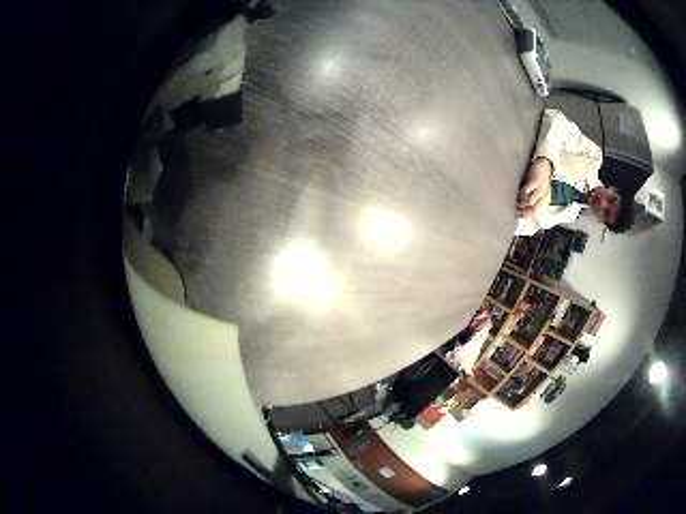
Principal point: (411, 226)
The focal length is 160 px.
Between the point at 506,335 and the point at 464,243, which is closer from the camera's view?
the point at 464,243

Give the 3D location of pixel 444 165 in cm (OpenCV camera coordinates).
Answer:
(3.4, -6.1, 15.4)

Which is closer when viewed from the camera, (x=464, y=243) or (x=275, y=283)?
(x=275, y=283)

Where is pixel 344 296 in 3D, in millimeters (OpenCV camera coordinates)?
(-58, 61, 125)

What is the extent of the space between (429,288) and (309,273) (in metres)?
0.15

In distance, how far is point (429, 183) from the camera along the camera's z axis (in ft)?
0.49

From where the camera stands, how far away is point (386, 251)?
0.14 meters

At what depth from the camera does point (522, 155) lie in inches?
11.50

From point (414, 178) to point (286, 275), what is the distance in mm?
125

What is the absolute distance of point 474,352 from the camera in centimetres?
99.7

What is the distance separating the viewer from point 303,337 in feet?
0.35

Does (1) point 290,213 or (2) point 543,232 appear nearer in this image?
(1) point 290,213

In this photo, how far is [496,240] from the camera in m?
0.31

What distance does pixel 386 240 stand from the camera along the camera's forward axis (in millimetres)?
137

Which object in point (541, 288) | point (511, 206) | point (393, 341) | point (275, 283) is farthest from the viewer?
point (541, 288)

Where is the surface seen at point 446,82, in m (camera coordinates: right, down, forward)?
(0.035, -0.142, 0.123)

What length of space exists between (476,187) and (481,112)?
9.9 cm

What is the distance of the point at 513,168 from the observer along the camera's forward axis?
273 millimetres

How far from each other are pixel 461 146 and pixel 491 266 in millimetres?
291

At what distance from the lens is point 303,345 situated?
0.360 feet

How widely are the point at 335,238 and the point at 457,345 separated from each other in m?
1.35

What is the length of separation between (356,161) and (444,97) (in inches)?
4.31

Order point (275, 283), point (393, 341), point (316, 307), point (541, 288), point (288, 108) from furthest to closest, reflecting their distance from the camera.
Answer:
point (541, 288) > point (393, 341) > point (316, 307) > point (275, 283) > point (288, 108)
